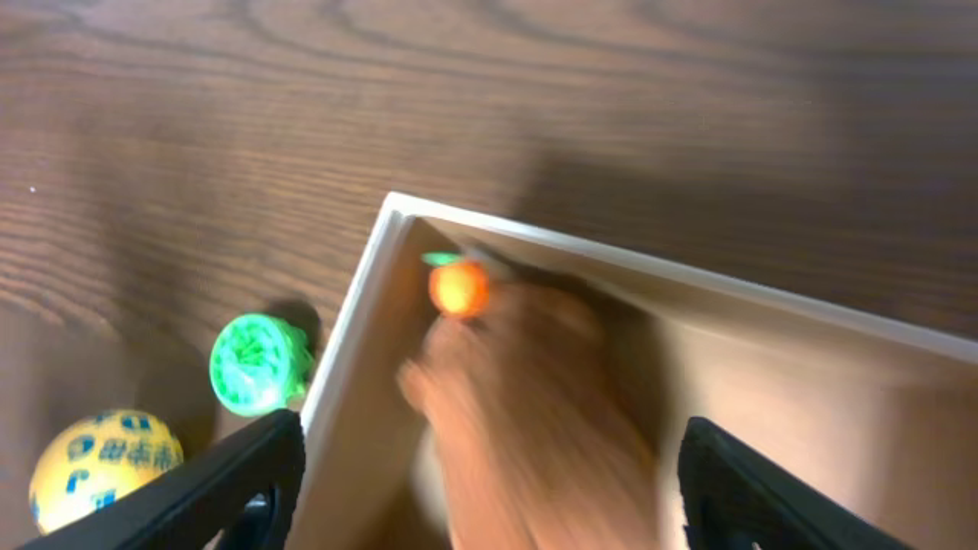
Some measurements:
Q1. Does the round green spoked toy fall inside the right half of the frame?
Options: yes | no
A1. no

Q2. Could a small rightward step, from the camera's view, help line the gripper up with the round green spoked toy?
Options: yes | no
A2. no

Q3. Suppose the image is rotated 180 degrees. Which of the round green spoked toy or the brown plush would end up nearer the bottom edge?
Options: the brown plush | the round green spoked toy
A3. the round green spoked toy

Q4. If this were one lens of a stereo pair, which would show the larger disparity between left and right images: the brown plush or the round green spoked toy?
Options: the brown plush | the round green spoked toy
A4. the brown plush

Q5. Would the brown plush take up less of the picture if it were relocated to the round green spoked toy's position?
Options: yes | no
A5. yes

